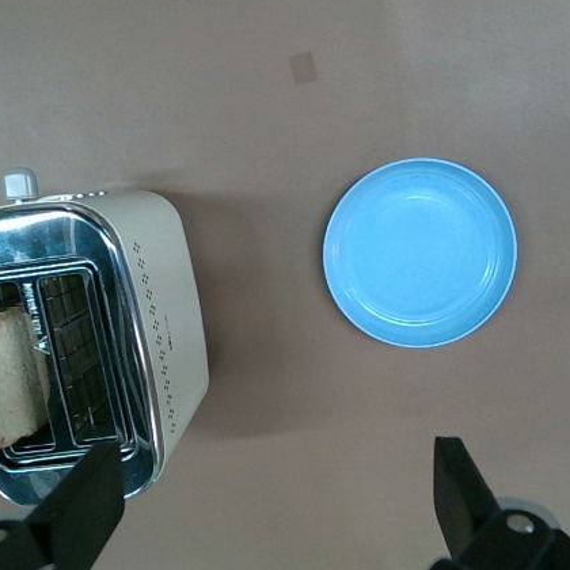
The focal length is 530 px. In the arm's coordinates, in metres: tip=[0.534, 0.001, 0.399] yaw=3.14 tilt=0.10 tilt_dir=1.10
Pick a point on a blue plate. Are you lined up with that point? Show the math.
Blue plate: pixel (421, 236)
Where the gripper would land: (322, 242)
Gap right in the picture ≈ 0.104 m
Gap up in the picture ≈ 0.002 m
Picture right, in the arm's axes = (cos(yaw), sin(yaw)) = (cos(3.14), sin(3.14)) = (-1.000, 0.002)
Picture up, in the arm's axes = (-sin(yaw), cos(yaw)) = (-0.002, -1.000)
Move = gap right * picture right + gap up * picture up = 0.104 * (-1.000, 0.002) + 0.002 * (-0.002, -1.000) = (-0.104, -0.002) m
New position = tip + move = (0.534, 0.001) + (-0.104, -0.002) = (0.430, -0.001) m
Distance to move = sqrt((-0.104)^2 + (-0.002)^2) = 0.104 m
Lined up (within 0.02 m)? 0.104 >= 0.02, so no
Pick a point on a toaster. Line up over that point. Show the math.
Toaster: pixel (95, 263)
Where the gripper would land: (322, 242)
Gap right in the picture ≈ -0.164 m
Gap up in the picture ≈ 0.013 m, after correcting for the viewing angle (in raw pixels, the point is below the landing spot)
Picture right, in the arm's axes = (cos(yaw), sin(yaw)) = (cos(3.14), sin(3.14)) = (-1.000, 0.002)
Picture up, in the arm's axes = (-sin(yaw), cos(yaw)) = (-0.002, -1.000)
Move = gap right * picture right + gap up * picture up = -0.164 * (-1.000, 0.002) + 0.013 * (-0.002, -1.000) = (0.164, -0.013) m
New position = tip + move = (0.534, 0.001) + (0.164, -0.013) = (0.698, -0.012) m
Distance to move = sqrt(0.164^2 + (-0.013)^2) = 0.165 m
Lined up before the move (within 0.02 m)? 0.165 >= 0.02, so no
